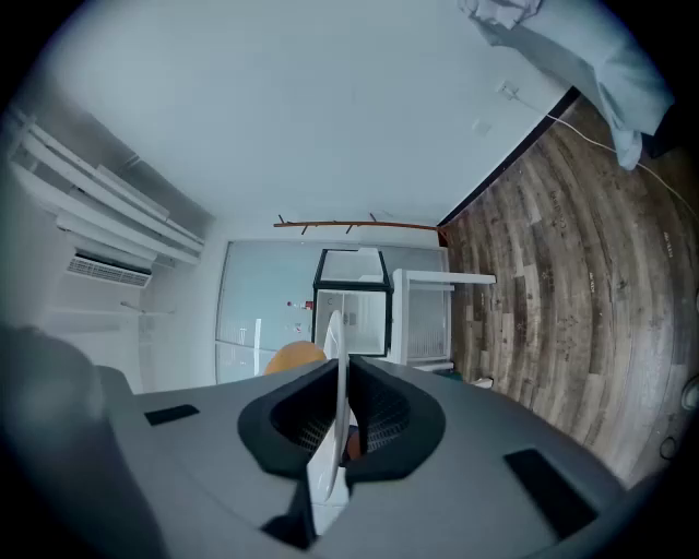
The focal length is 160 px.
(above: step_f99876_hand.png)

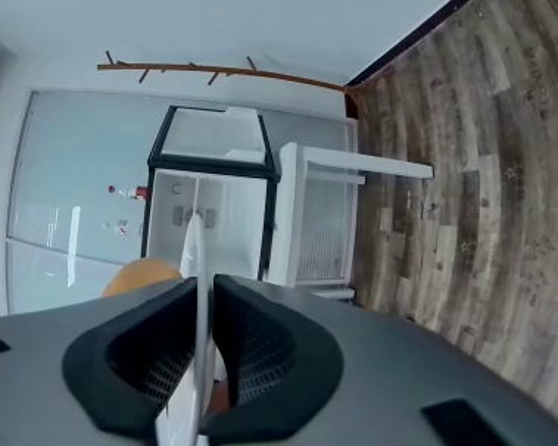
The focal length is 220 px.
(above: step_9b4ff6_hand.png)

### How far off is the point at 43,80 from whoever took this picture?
Roughly 0.68 m from the viewpoint.

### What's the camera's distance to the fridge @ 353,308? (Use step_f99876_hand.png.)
The camera is 1.11 m from the fridge @ 353,308.

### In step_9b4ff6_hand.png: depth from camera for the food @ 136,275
The depth is 0.11 m.

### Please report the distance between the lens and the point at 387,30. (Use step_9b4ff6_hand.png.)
Maybe 0.82 m.

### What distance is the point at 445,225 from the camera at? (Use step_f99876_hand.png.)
The camera is 1.48 m from the point at 445,225.

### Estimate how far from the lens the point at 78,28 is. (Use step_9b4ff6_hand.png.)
0.55 m.

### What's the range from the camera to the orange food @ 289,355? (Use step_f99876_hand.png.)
About 0.12 m.

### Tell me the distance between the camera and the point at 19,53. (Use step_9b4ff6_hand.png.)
Somewhere near 0.52 m.

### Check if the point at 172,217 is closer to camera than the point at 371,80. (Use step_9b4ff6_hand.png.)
Yes.

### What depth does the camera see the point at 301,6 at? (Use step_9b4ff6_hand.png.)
0.69 m.

